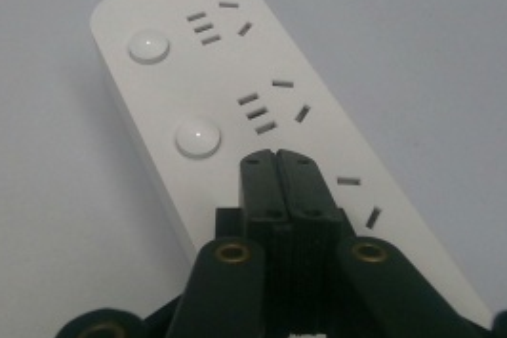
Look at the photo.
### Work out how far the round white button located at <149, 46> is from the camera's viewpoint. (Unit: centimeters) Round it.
15 cm

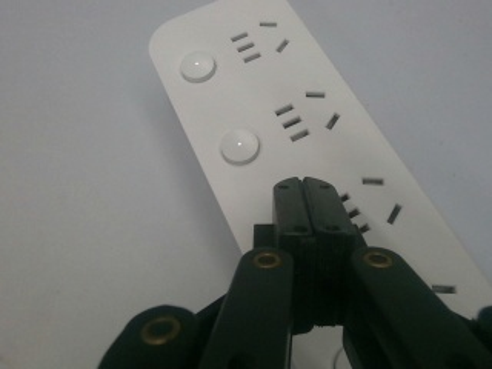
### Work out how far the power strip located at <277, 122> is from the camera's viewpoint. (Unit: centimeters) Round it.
13 cm

